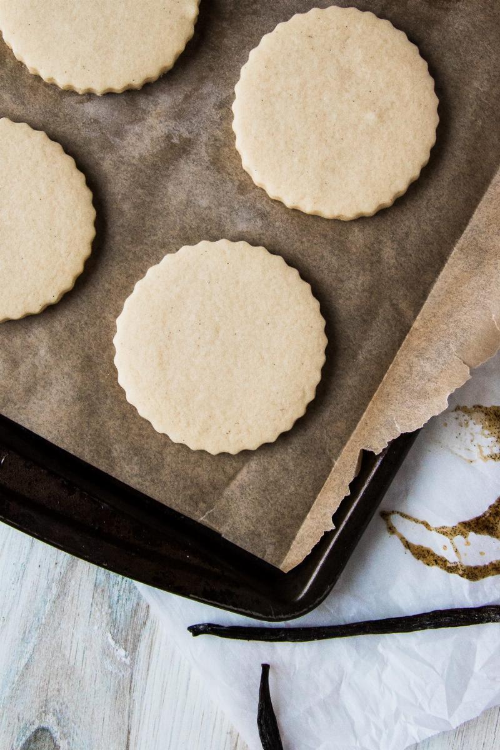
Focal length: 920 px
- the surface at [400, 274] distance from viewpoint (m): 0.31
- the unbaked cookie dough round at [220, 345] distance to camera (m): 0.30
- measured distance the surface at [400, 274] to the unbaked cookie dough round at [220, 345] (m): 0.06
